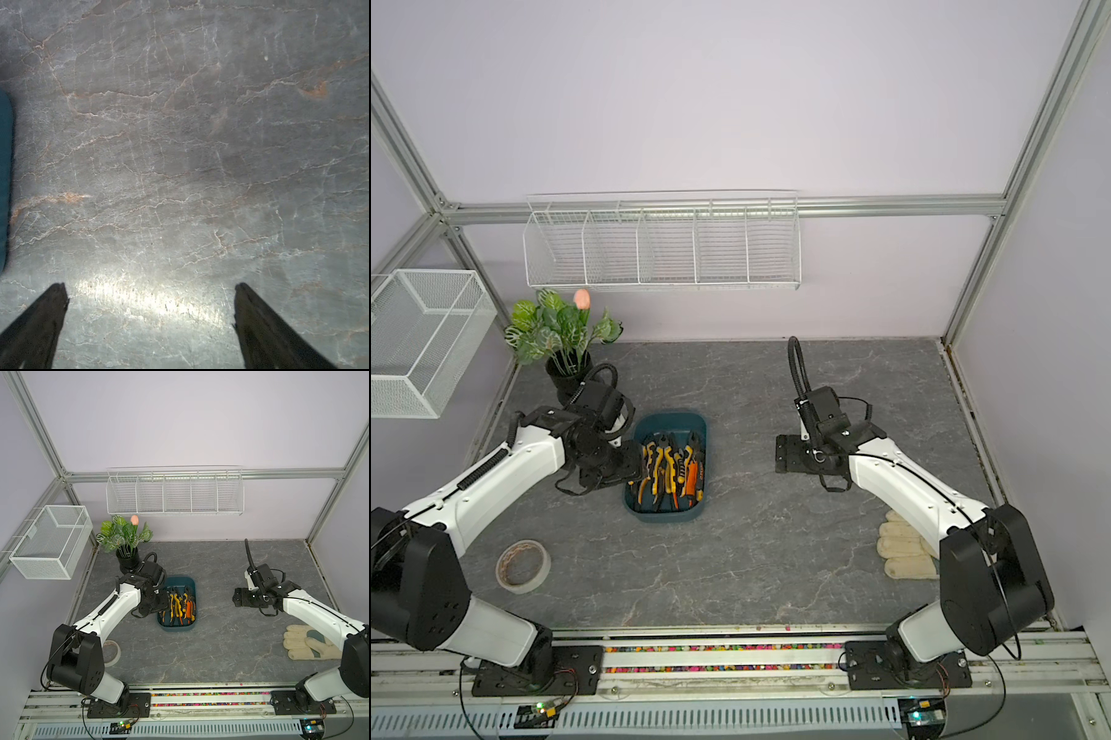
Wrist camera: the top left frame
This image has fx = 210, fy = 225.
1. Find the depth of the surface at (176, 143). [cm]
Roughly 19.7 centimeters.
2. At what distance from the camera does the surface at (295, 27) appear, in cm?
Roughly 19.0 centimeters.
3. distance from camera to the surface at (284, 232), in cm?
Roughly 19.2 centimeters.
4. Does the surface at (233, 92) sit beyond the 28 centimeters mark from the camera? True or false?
False.
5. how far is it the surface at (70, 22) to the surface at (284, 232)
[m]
Roughly 0.289 meters.
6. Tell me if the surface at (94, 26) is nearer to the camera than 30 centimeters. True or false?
True.
